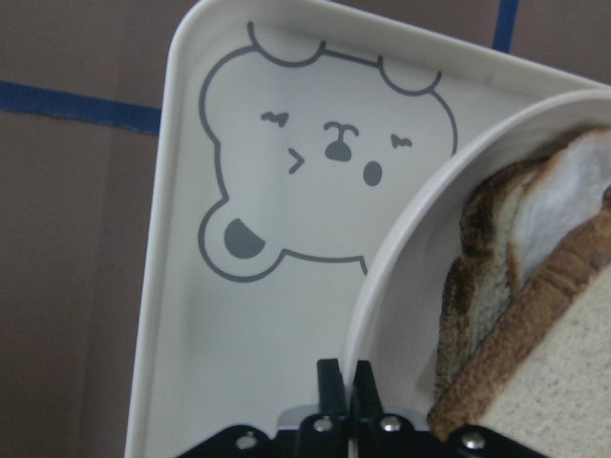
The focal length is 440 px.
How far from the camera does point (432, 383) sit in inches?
6.93

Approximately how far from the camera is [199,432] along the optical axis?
0.180m

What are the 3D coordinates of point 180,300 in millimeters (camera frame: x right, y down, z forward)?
(-50, 28, 171)

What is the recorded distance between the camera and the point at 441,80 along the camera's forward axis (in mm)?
198

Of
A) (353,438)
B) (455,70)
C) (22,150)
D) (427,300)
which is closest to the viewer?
(353,438)

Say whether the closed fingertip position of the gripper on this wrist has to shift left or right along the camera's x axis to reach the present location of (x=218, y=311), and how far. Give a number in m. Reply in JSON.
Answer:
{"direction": "left", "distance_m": 0.049}

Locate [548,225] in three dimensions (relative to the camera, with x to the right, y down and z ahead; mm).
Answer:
(85, -1, 156)

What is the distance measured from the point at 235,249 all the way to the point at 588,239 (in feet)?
0.421

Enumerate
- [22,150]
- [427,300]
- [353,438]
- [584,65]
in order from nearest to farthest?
[353,438] → [22,150] → [427,300] → [584,65]

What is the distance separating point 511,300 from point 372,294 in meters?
0.051

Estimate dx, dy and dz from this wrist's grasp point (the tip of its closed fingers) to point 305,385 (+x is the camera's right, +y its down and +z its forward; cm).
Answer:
(-1.3, 1.0, 3.3)

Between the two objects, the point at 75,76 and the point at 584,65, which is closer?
the point at 75,76

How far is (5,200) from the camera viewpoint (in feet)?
0.491

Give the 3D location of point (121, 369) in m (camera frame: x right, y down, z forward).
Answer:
(-0.072, 0.054, 0.168)

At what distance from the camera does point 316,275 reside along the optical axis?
19.0cm

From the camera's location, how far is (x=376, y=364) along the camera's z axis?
167 mm

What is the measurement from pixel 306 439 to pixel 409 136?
0.136 meters

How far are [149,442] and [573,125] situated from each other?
0.681ft

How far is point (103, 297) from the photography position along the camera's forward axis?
163 millimetres

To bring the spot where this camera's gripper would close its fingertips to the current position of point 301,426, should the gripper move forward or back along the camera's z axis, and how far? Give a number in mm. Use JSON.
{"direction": "back", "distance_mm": 47}

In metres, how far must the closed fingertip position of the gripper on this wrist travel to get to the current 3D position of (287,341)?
0.037

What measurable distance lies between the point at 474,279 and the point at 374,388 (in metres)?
0.060

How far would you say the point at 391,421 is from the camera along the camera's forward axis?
113mm

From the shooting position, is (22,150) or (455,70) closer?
(22,150)

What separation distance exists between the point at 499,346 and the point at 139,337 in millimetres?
130

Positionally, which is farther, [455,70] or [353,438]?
[455,70]

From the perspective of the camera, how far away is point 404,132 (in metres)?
0.195
